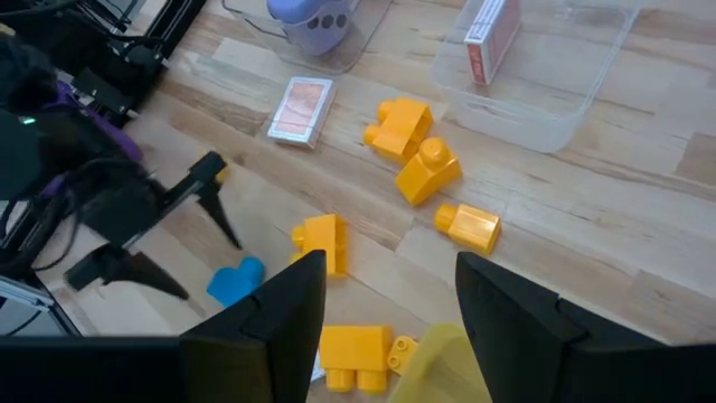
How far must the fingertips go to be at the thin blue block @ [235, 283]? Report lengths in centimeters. 34.1
